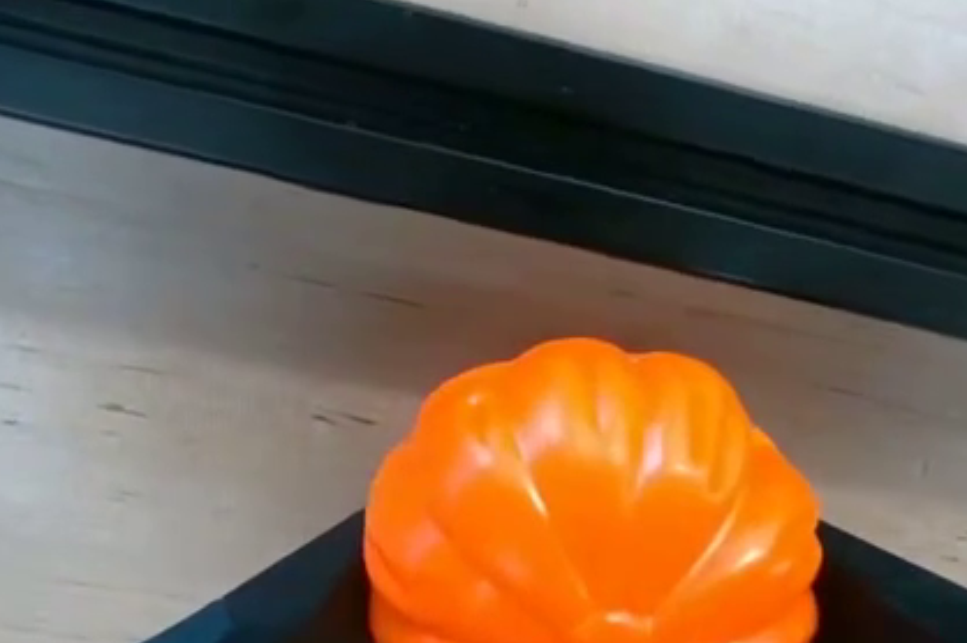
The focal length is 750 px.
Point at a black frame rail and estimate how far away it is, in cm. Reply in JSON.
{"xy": [528, 137], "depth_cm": 9.3}
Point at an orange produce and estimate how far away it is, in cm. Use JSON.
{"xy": [595, 510], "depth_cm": 7.5}
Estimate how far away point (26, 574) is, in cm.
10.4
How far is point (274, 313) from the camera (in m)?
0.097
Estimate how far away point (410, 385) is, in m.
0.100
